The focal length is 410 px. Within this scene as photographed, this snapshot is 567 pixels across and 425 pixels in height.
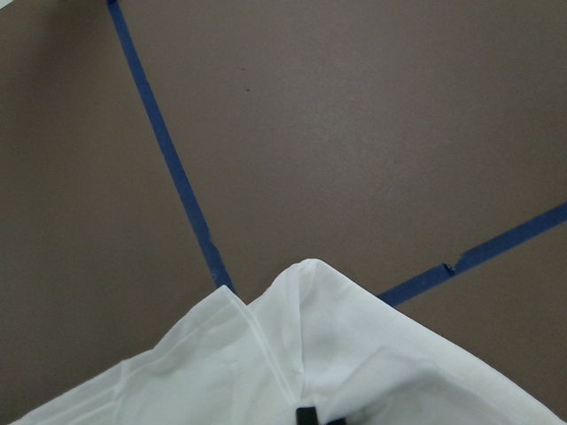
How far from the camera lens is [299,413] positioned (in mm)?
216

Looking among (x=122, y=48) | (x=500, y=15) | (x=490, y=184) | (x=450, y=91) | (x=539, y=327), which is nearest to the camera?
(x=539, y=327)

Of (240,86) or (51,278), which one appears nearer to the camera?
(51,278)

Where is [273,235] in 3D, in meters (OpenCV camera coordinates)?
(-0.007, 0.016, 0.269)

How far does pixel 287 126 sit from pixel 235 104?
0.154 ft

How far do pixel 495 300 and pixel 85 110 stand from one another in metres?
0.328

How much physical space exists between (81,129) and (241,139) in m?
0.133

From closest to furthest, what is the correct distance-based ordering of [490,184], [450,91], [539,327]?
[539,327] → [490,184] → [450,91]

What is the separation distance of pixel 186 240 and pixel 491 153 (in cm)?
21.0

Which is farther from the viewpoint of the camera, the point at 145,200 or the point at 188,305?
the point at 145,200

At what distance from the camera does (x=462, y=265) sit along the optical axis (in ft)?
0.800

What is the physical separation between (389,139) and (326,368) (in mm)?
157

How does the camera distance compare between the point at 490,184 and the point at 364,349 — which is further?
the point at 490,184

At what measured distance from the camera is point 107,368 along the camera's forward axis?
25.0 centimetres

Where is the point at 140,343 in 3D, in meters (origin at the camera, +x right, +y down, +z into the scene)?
(-0.089, 0.082, 0.254)

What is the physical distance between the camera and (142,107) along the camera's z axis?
32.6cm

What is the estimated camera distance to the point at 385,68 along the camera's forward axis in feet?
1.009

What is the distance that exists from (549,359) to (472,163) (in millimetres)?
123

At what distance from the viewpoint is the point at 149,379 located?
0.770ft

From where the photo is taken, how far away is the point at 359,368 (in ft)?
0.724

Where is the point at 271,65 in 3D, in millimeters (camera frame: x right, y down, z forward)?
(-10, -116, 324)

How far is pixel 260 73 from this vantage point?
32.2 cm

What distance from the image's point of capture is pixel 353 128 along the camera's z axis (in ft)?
0.956
